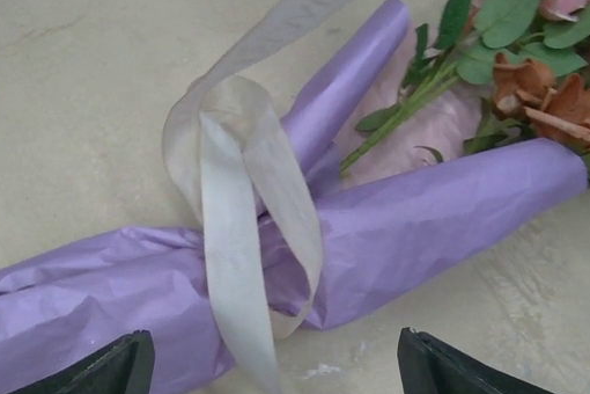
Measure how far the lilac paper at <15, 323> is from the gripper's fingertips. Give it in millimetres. 100 mm.
